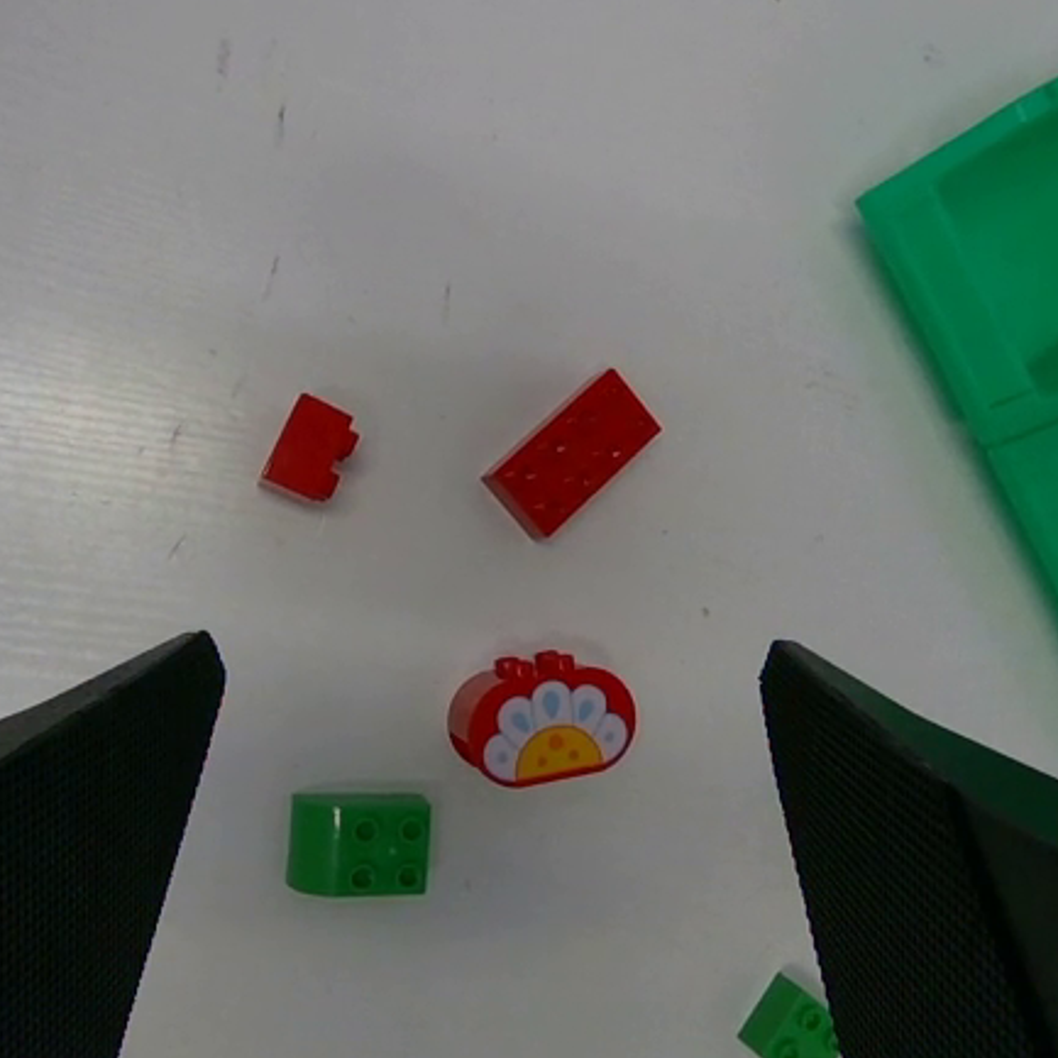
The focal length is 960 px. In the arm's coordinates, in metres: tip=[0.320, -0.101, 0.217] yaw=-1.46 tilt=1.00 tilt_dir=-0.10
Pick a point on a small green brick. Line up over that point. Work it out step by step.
Small green brick: pixel (357, 844)
Where the gripper would land: (330, 629)
Error right in the image: about 0.009 m
Error up in the image: about -0.072 m
Image right, in the arm's axes = (cos(yaw), sin(yaw)) = (cos(-1.46), sin(-1.46)) = (0.111, -0.994)
Image up, in the arm's axes = (-sin(yaw), cos(yaw)) = (0.994, 0.111)
Move = error right * image right + error up * image up = 0.009 * (0.111, -0.994) + (-0.072) * (0.994, 0.111) = (-0.071, -0.017) m
Goal = tip + move = (0.320, -0.101) + (-0.071, -0.017) = (0.249, -0.118) m
Length of the move = sqrt((-0.071)^2 + (-0.017)^2) = 0.073 m
Lined up before the move (within 0.02 m)? 0.073 >= 0.02, so no
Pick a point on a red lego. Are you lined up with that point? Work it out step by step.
Red lego: pixel (558, 470)
Where the gripper would land: (330, 629)
Error right in the image: about 0.078 m
Error up in the image: about 0.060 m
Image right, in the arm's axes = (cos(yaw), sin(yaw)) = (cos(-1.46), sin(-1.46)) = (0.111, -0.994)
Image up, in the arm's axes = (-sin(yaw), cos(yaw)) = (0.994, 0.111)
Move = error right * image right + error up * image up = 0.078 * (0.111, -0.994) + 0.060 * (0.994, 0.111) = (0.068, -0.071) m
Goal = tip + move = (0.320, -0.101) + (0.068, -0.071) = (0.388, -0.172) m
Length of the move = sqrt(0.068^2 + (-0.071)^2) = 0.098 m
Lined up (within 0.02 m)? 0.098 >= 0.02, so no
